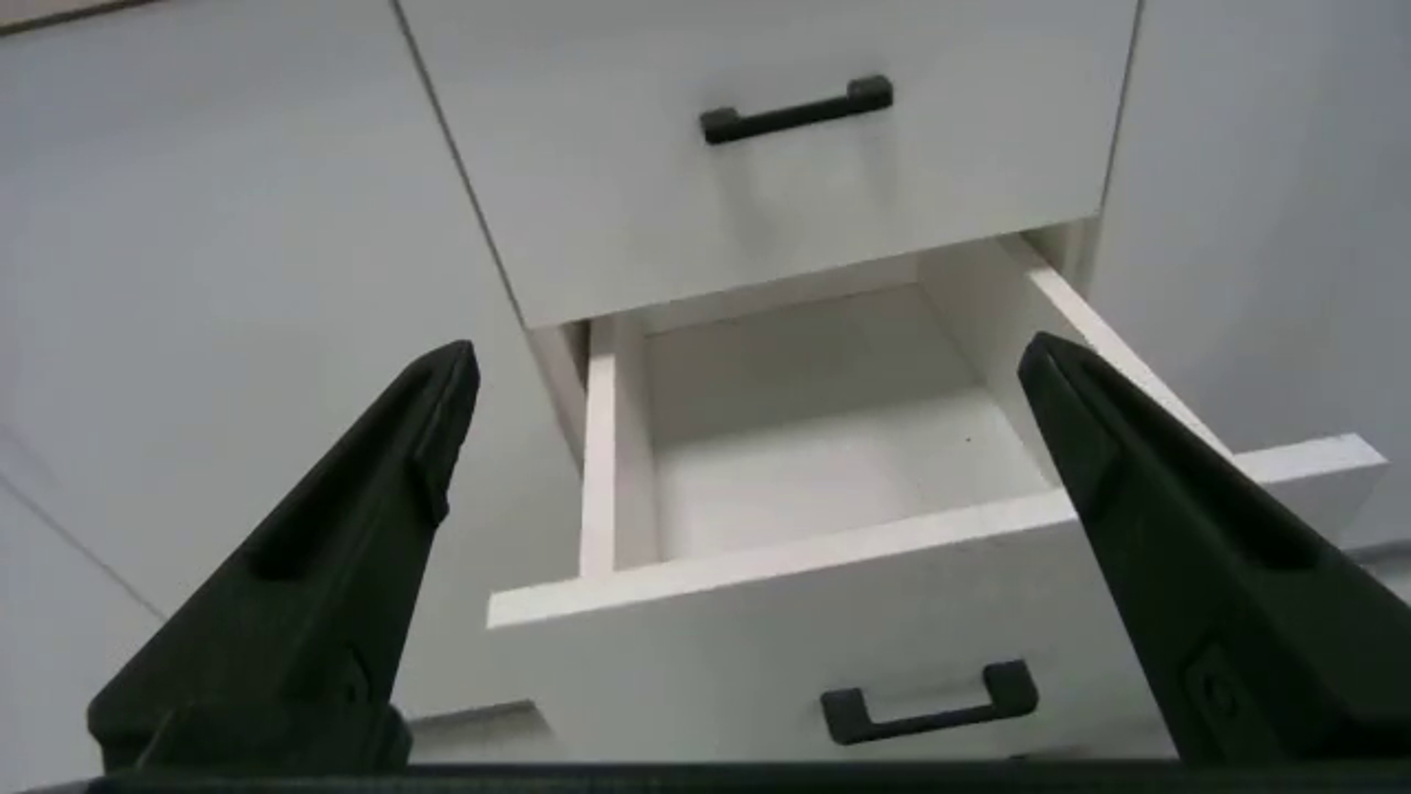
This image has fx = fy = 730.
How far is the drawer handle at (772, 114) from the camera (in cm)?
37.6
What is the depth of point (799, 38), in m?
0.37
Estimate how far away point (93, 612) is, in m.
0.58
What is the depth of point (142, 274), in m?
0.42
